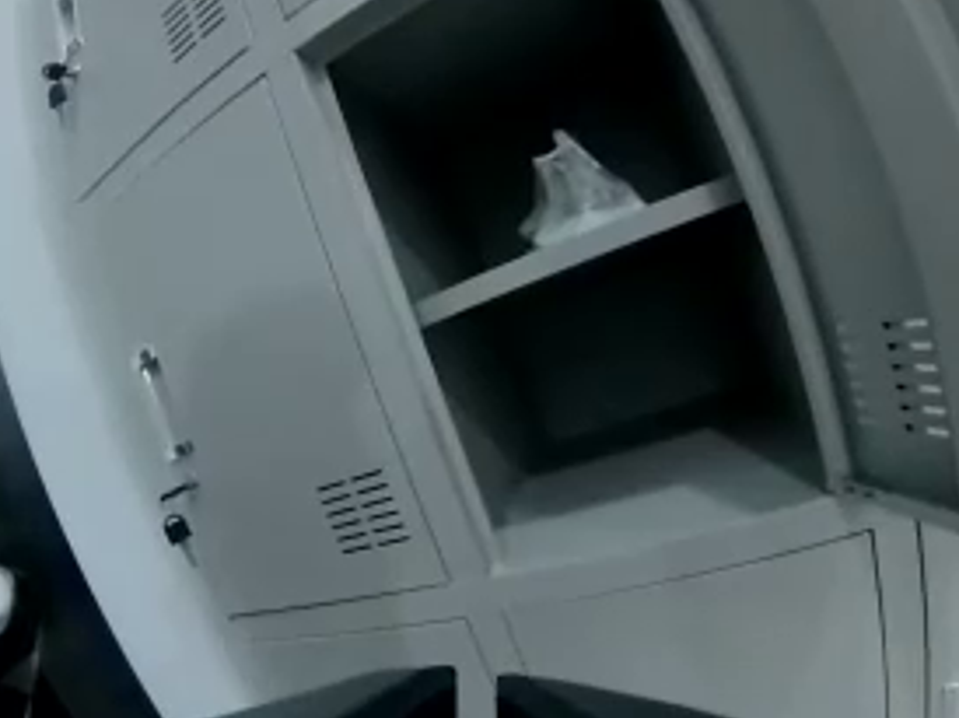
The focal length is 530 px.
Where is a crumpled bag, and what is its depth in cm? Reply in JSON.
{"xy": [575, 180], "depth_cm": 38.4}
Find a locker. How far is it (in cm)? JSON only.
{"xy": [425, 110], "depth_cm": 55.5}
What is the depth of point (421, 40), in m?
0.383
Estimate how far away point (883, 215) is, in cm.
20.2
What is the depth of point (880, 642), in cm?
30.5
